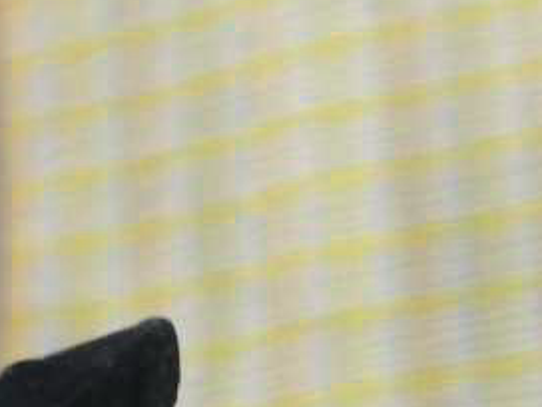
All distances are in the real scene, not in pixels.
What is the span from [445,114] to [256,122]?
0.038m

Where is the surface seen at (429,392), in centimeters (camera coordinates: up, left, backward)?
(-3.5, -2.9, -23.6)

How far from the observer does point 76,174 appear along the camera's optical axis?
26.8cm

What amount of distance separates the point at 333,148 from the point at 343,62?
1.7 centimetres

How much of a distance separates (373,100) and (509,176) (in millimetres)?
31

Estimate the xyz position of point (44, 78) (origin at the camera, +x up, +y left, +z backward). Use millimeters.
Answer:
(25, 46, -274)

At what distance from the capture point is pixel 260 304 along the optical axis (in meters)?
0.250

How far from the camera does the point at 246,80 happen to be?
0.261 meters

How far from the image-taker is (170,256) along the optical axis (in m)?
0.258

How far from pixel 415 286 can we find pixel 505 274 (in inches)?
0.67

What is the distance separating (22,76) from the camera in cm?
27.7

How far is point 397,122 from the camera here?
0.251m

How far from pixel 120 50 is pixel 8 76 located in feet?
0.086

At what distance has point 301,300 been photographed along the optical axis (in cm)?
24.8

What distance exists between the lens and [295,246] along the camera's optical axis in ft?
0.823

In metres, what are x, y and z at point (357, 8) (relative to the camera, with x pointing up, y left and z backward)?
(0.038, -0.017, -0.258)

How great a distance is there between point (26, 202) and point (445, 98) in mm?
88

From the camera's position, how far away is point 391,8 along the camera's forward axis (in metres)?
0.256
